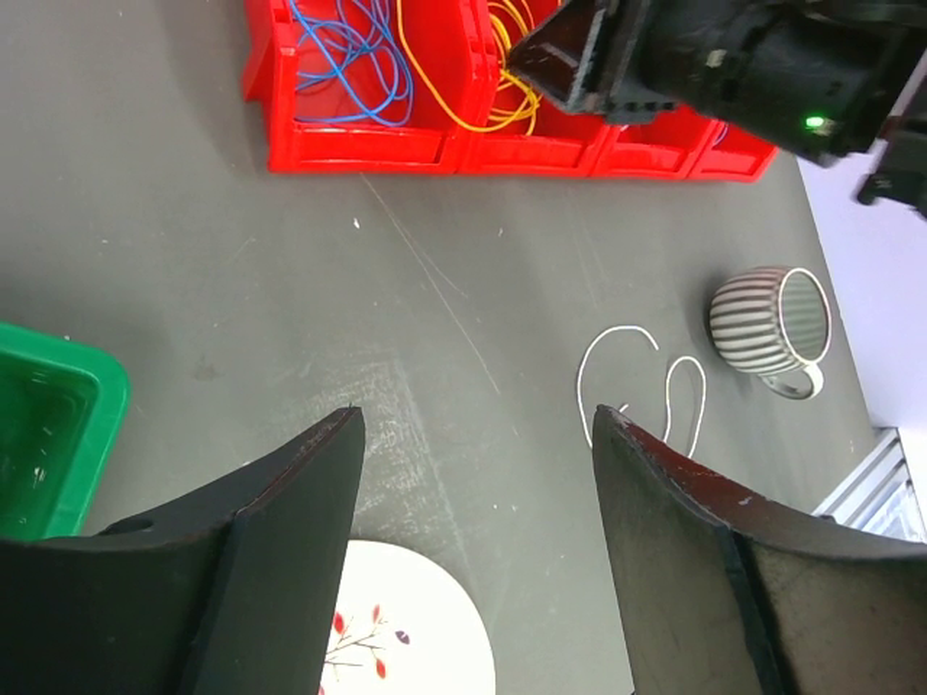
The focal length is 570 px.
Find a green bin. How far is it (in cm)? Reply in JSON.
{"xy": [63, 387], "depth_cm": 24.1}
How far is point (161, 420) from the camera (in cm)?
28.9
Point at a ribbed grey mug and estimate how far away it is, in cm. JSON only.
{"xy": [771, 312], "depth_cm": 48.0}
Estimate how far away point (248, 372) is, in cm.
31.5
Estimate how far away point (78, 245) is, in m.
0.279
